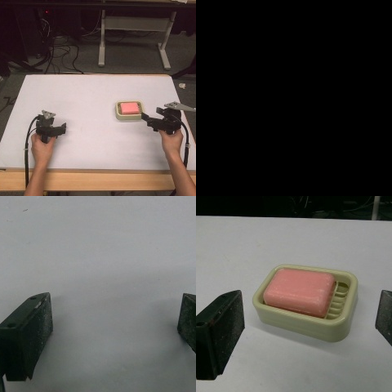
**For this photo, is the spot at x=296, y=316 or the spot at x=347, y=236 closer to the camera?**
the spot at x=296, y=316

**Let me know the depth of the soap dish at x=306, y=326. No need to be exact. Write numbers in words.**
twenty centimetres

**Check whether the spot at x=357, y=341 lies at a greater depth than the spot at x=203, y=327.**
yes

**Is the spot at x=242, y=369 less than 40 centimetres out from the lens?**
yes

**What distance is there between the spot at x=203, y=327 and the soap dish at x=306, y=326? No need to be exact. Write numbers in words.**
fourteen centimetres

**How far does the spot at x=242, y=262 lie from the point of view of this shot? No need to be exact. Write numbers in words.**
thirty-five centimetres

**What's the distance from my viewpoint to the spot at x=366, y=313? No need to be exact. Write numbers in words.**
twenty-two centimetres

